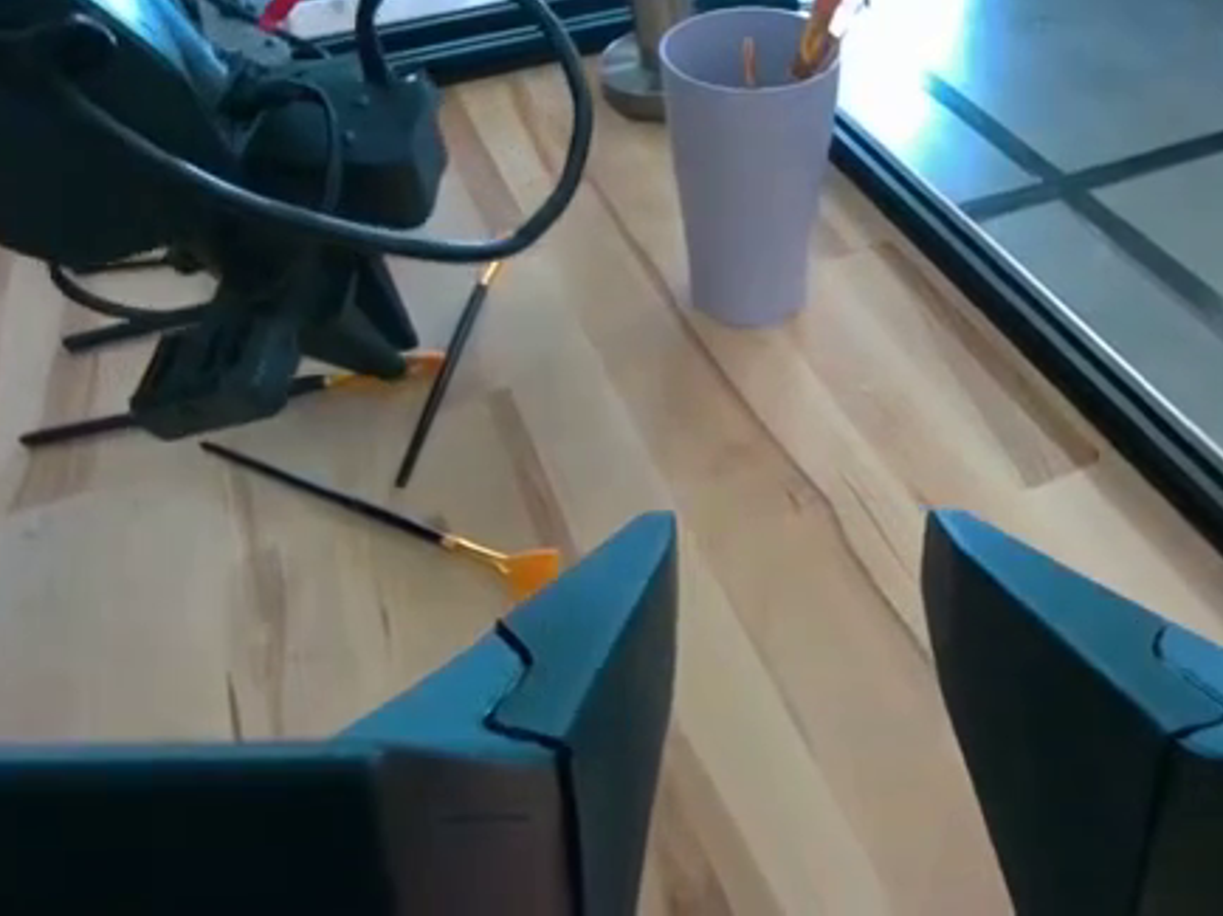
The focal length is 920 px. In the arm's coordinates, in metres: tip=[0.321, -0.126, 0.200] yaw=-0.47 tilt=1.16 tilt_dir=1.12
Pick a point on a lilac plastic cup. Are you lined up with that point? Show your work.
Lilac plastic cup: pixel (748, 131)
Where the gripper would land, going straight down: below the picture
Offset right in the picture ≈ -0.009 m
Offset up in the picture ≈ 0.275 m
Picture right, in the arm's axes = (cos(yaw), sin(yaw)) = (cos(-0.47), sin(-0.47)) = (0.892, -0.453)
Picture up, in the arm's axes = (-sin(yaw), cos(yaw)) = (0.453, 0.892)
Move = offset right × picture right + offset up × picture up = -0.009 × (0.892, -0.453) + 0.275 × (0.453, 0.892) = (0.117, 0.249) m
Target = tip + move = (0.321, -0.126) + (0.117, 0.249) = (0.438, 0.123) m
Length of the move = √(0.117² + 0.249²) = 0.275 m
Lined up (within 0.02 m)? 0.275 ≥ 0.02, so no
